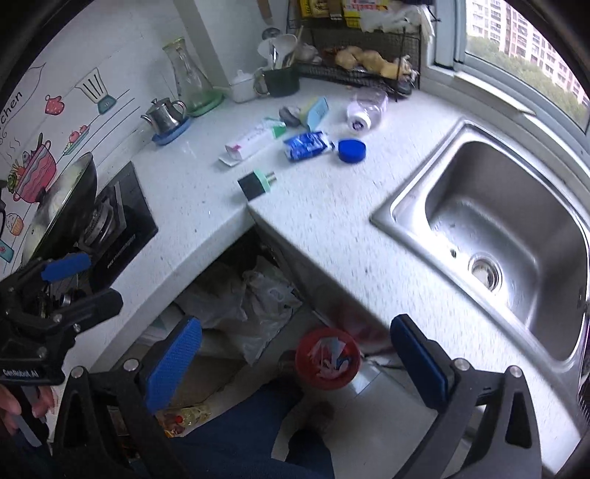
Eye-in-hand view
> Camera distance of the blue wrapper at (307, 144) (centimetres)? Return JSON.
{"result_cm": 33.0}
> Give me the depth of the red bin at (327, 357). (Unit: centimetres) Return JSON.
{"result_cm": 74.0}
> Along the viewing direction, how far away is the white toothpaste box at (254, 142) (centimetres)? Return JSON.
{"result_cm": 36.8}
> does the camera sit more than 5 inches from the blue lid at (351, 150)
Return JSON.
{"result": true}
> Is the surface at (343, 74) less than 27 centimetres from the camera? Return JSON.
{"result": false}
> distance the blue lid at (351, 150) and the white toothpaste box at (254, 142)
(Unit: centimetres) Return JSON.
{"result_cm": 17.7}
